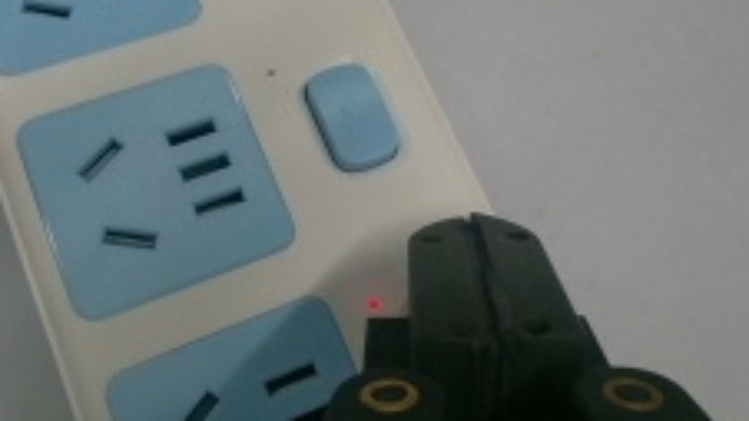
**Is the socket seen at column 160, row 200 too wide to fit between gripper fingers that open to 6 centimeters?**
No.

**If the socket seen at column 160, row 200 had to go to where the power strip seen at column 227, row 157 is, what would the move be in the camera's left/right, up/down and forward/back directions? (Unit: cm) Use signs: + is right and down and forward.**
(+0.9, -0.7, +0.4)

